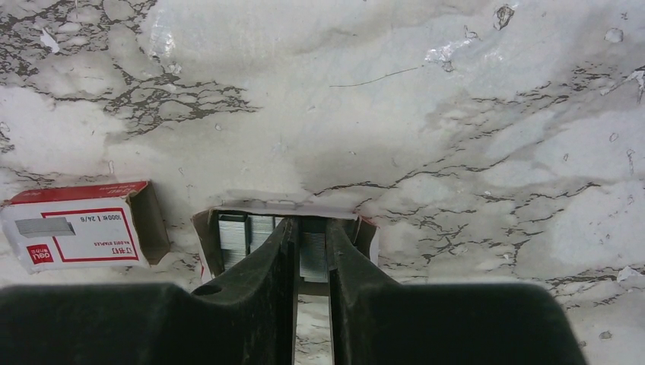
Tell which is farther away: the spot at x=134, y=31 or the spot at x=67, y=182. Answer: the spot at x=67, y=182
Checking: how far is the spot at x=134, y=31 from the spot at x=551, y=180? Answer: 188mm
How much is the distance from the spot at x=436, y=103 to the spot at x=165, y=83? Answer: 115mm
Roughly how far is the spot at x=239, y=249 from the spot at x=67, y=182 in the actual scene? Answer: 95mm
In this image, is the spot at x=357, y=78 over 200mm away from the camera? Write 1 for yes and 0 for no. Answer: 0
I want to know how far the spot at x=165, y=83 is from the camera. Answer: 141mm
